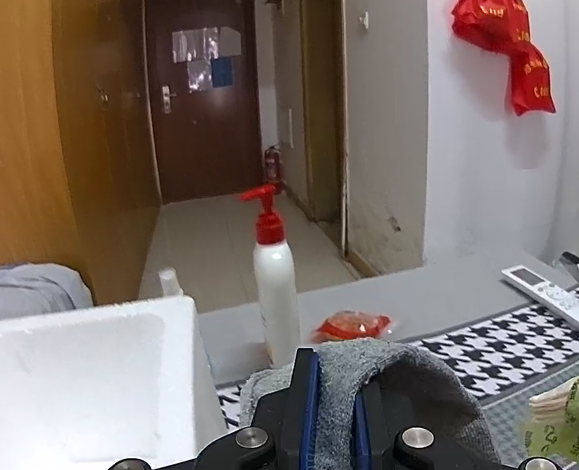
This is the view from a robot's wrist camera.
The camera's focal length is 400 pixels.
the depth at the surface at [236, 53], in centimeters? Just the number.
349.8

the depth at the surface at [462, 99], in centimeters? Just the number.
132.3

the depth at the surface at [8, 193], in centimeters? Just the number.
117.1

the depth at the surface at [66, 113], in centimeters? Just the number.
122.9

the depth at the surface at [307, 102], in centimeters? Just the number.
272.0

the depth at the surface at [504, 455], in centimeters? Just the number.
27.1

